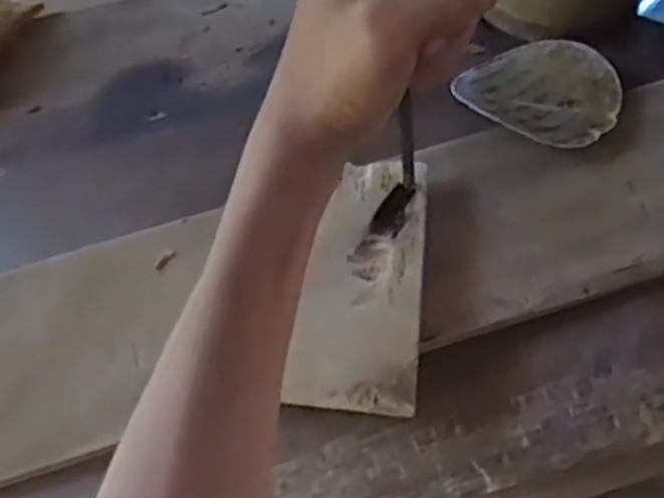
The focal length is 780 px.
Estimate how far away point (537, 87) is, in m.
0.433
